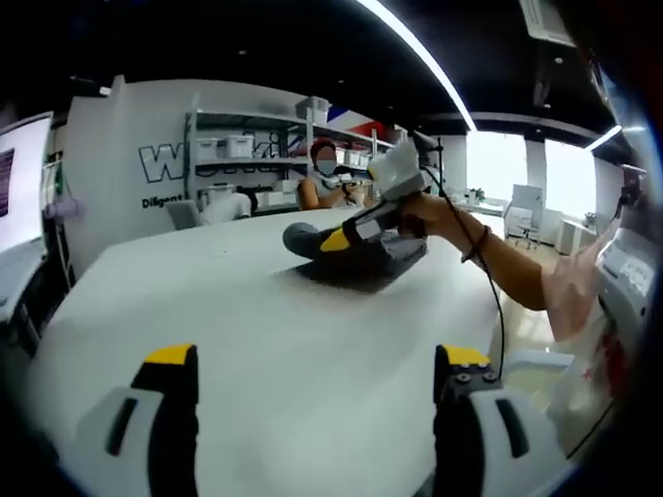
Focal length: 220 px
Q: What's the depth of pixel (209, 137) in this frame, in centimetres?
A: about 221.8cm
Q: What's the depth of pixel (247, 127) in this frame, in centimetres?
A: about 255.5cm
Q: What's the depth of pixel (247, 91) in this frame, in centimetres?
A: about 242.8cm
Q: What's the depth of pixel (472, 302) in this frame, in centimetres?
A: about 26.9cm
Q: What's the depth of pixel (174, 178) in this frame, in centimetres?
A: about 207.9cm
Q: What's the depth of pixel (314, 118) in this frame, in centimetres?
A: about 268.1cm
